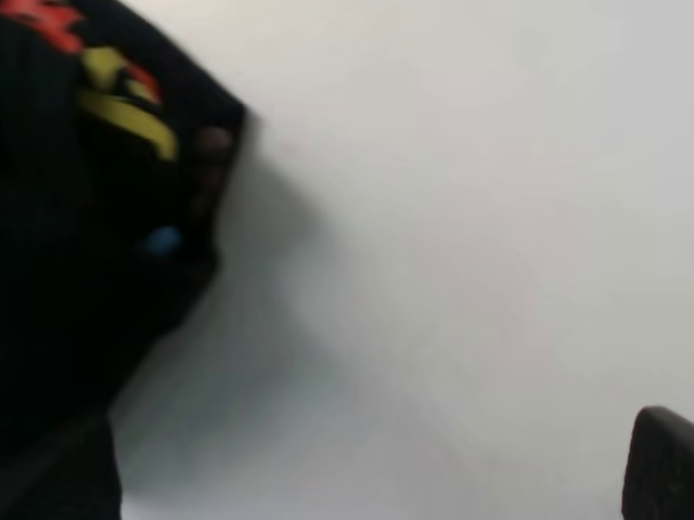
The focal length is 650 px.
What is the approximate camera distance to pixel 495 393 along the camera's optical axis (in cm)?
20.4

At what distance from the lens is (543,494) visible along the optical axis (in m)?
0.198

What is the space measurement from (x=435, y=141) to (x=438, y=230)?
30mm

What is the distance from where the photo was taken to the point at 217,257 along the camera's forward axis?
23.0cm

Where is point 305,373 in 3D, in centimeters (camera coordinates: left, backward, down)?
(1.3, -21.8, 3.6)

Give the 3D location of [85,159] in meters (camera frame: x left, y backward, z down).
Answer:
(0.073, -0.186, -0.030)

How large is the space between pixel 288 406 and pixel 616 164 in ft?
0.426

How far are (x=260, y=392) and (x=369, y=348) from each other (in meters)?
0.040

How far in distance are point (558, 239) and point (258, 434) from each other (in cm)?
11.7

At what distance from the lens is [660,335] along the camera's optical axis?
196mm

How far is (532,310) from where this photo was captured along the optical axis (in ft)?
0.671

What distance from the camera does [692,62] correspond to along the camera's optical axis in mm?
202

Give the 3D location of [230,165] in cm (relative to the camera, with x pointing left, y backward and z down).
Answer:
(4.1, -23.1, -3.5)

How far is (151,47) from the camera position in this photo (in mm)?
214

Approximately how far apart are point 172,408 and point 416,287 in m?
0.094

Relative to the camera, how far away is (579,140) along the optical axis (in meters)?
0.207

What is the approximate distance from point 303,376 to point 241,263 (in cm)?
4.5

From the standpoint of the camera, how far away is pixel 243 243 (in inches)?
8.98
